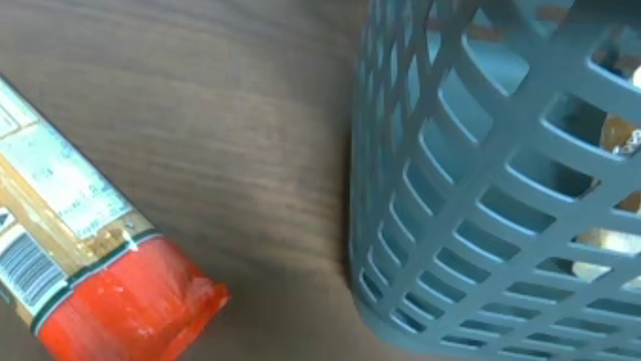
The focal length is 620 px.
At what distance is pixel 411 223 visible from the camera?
0.817 ft

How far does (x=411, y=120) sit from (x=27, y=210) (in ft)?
0.690

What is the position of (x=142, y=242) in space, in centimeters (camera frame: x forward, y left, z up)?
(32.3, 9.7, -3.4)

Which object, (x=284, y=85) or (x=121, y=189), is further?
(x=284, y=85)

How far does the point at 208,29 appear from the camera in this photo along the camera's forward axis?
1.565 ft

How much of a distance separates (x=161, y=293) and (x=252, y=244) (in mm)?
80

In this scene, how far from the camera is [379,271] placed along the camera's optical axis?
0.295 meters

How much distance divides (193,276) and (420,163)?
15.3 centimetres

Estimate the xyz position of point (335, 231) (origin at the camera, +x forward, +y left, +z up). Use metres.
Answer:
(0.394, -0.008, -0.033)

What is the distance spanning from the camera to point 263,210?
390 mm

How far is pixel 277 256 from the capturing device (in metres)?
0.373

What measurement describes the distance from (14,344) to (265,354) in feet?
0.446

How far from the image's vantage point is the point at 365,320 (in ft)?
1.161

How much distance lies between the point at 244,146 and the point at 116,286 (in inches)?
5.88

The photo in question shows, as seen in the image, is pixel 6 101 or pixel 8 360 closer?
pixel 8 360

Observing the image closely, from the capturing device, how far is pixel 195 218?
0.374m

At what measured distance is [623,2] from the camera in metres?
0.144

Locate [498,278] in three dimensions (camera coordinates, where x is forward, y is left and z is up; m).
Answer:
(0.252, -0.069, -0.039)

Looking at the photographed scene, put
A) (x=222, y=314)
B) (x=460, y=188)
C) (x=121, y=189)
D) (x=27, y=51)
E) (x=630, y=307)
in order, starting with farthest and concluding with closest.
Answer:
(x=27, y=51) → (x=121, y=189) → (x=222, y=314) → (x=630, y=307) → (x=460, y=188)

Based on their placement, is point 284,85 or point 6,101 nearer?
point 6,101

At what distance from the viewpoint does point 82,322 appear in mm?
289

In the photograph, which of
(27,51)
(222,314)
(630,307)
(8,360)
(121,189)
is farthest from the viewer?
(27,51)

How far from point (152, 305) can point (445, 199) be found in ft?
0.527
